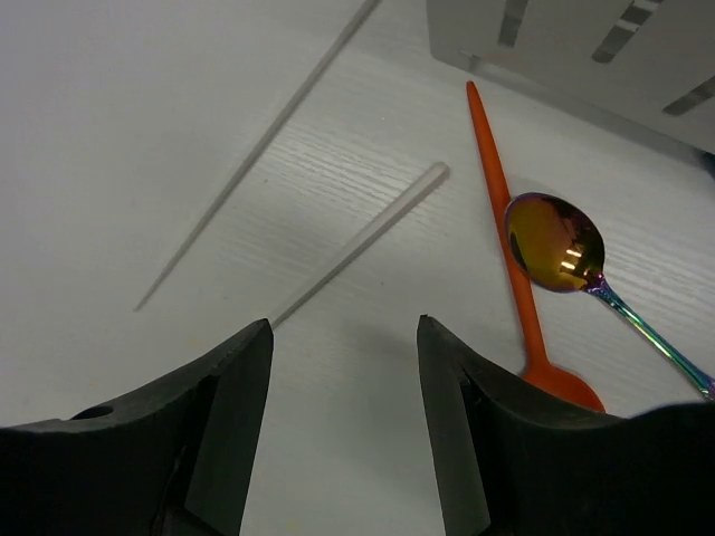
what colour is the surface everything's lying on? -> the surface is white or pale grey.
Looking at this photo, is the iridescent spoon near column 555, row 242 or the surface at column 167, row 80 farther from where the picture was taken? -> The surface at column 167, row 80
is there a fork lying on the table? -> no, there's no fork in view
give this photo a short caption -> spoons and thin sticks near a gripper
